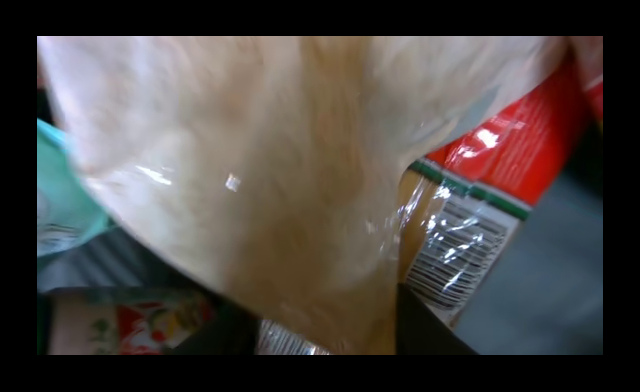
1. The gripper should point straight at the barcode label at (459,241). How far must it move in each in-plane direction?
right 0.048 m, up 0.016 m
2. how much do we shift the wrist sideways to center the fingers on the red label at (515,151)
right 0.062 m
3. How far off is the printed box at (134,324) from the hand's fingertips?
0.068 m
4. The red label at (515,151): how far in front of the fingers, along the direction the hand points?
0.016 m
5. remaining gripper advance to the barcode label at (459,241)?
0.009 m
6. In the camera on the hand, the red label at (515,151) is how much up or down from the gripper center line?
up 0.045 m
